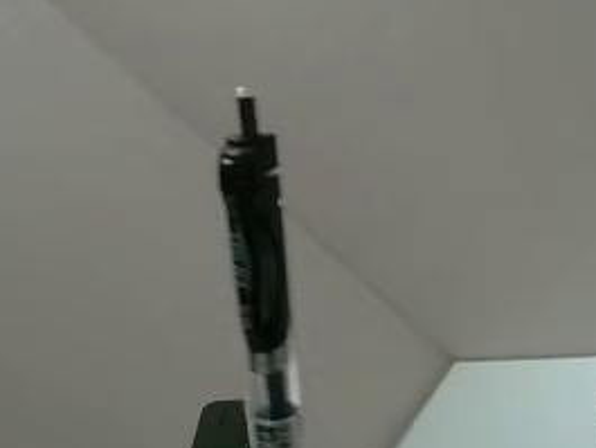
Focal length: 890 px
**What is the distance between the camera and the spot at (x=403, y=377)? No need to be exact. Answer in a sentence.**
Looking through the camera, the spot at (x=403, y=377) is about 103 cm away.

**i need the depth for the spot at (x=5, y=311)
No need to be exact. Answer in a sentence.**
The range from the camera to the spot at (x=5, y=311) is 95 cm.

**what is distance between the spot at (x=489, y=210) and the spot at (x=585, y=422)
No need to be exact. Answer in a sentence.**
The actual distance between the spot at (x=489, y=210) and the spot at (x=585, y=422) is close to 19 cm.

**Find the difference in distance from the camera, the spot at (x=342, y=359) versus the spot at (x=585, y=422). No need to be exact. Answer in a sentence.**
The spot at (x=342, y=359) is farther from the camera than the spot at (x=585, y=422) by 35 cm.

